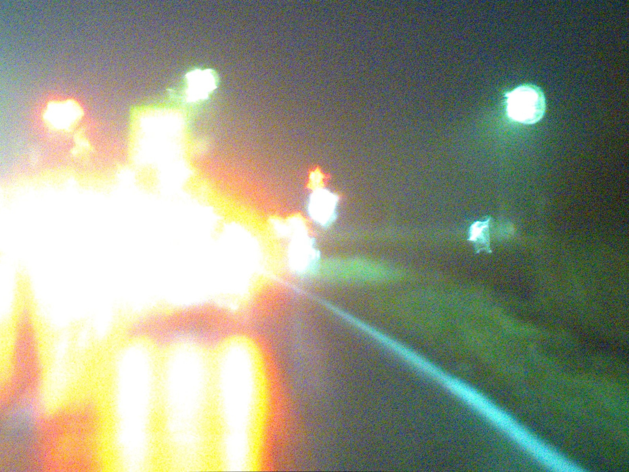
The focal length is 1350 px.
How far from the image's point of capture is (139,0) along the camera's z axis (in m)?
66.6

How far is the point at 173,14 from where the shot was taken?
6694 cm

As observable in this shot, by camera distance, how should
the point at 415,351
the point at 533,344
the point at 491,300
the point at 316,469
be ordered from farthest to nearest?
the point at 491,300 → the point at 533,344 → the point at 415,351 → the point at 316,469

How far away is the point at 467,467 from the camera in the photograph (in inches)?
315

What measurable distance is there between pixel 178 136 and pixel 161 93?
2.30 meters

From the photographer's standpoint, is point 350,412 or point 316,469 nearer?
point 316,469

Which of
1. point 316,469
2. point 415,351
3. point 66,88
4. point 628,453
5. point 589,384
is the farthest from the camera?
point 66,88

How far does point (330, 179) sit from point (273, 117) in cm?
469

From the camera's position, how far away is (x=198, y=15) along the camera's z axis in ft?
220

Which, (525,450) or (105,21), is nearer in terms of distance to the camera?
(525,450)

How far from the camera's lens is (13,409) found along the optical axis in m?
9.94

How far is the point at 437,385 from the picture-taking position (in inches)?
480

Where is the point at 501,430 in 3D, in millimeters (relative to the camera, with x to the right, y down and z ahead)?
(1304, 1348, 9434)

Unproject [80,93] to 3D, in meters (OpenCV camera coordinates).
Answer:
(-11.65, -7.05, 66.72)

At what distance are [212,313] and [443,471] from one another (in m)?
8.95

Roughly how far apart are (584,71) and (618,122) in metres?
2.73

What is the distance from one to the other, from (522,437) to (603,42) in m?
14.0

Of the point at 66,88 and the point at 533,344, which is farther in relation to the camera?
the point at 66,88

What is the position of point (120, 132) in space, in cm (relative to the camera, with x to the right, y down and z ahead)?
(-972, -515, 6738)

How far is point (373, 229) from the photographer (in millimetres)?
70120

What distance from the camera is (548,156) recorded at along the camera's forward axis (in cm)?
2186

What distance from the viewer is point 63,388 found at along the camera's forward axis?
36.6ft

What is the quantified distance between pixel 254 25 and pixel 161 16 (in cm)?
466
